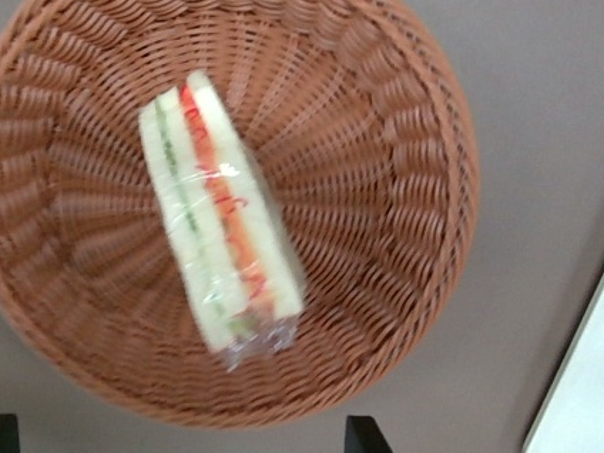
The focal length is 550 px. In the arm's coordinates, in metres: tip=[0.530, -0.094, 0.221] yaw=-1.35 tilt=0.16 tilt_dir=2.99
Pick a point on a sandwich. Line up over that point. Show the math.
Sandwich: pixel (221, 230)
Where the gripper would land: (212, 292)
Gap right in the picture ≈ 0.003 m
Gap up in the picture ≈ 0.024 m
Picture right, in the arm's axes = (cos(yaw), sin(yaw)) = (cos(-1.35), sin(-1.35)) = (0.219, -0.976)
Picture up, in the arm's axes = (-sin(yaw), cos(yaw)) = (0.976, 0.219)
Move = gap right * picture right + gap up * picture up = 0.003 * (0.219, -0.976) + 0.024 * (0.976, 0.219) = (0.024, 0.002) m
Target = tip + move = (0.530, -0.094) + (0.024, 0.002) = (0.554, -0.092) m
Length of the move = sqrt(0.024^2 + 0.002^2) = 0.024 m
Already lined up (within 0.02 m)? 0.024 >= 0.02, so no
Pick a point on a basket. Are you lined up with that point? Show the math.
Basket: pixel (366, 111)
Where the gripper would land: (212, 292)
Gap right in the picture ≈ 0.086 m
Gap up in the picture ≈ 0.073 m
Picture right, in the arm's axes = (cos(yaw), sin(yaw)) = (cos(-1.35), sin(-1.35)) = (0.219, -0.976)
Picture up, in the arm's axes = (-sin(yaw), cos(yaw)) = (0.976, 0.219)
Move = gap right * picture right + gap up * picture up = 0.086 * (0.219, -0.976) + 0.073 * (0.976, 0.219) = (0.090, -0.068) m
Target = tip + move = (0.530, -0.094) + (0.090, -0.068) = (0.620, -0.162) m
Length of the move = sqrt(0.090^2 + (-0.068)^2) = 0.113 m
Lined up (within 0.02 m)? 0.113 >= 0.02, so no
